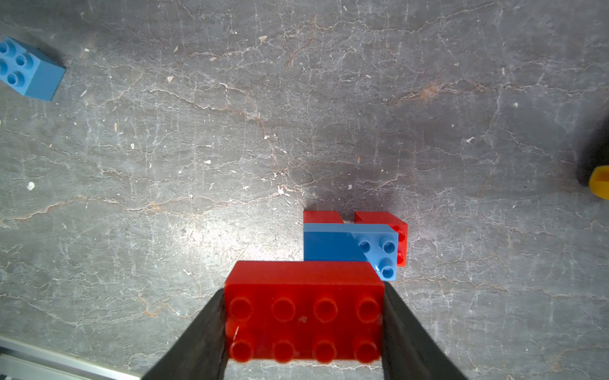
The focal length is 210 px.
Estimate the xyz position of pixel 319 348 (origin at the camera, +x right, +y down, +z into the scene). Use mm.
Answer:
(8, 62, 87)

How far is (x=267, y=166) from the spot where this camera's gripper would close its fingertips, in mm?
127

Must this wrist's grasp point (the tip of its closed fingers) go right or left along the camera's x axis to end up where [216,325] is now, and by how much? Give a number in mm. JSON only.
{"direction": "left", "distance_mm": 33}

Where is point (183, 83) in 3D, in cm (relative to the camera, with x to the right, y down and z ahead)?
(-10.5, -8.5, 19.3)

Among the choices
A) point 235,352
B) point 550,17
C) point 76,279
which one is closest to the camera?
point 235,352

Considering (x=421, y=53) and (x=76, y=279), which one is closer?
(x=421, y=53)

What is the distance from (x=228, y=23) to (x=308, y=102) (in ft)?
0.309

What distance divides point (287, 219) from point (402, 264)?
10.3 centimetres

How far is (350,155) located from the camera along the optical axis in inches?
7.77

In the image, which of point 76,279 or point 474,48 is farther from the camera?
point 76,279

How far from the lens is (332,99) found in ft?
0.633

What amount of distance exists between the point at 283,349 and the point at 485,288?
227mm

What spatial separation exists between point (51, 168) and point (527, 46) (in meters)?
0.449

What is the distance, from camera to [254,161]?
19.9 centimetres

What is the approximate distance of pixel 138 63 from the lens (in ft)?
0.629

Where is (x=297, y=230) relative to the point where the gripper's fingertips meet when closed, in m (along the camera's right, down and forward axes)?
(-0.003, -0.009, 0.109)

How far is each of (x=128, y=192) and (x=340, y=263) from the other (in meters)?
0.210

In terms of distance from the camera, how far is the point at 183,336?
0.234 ft

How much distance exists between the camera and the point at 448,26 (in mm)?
186

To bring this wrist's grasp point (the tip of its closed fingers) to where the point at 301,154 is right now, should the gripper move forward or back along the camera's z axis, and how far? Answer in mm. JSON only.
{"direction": "forward", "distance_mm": 103}

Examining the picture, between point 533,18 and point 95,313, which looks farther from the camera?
point 95,313

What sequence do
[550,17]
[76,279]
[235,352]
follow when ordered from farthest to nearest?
[76,279] → [550,17] → [235,352]

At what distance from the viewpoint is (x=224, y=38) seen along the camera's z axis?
7.43 inches

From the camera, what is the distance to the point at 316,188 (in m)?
0.201

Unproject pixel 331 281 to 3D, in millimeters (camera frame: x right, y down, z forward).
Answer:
(13, 38, 89)

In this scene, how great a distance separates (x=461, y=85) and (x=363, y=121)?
3.61 inches

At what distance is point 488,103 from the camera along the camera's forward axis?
0.192m
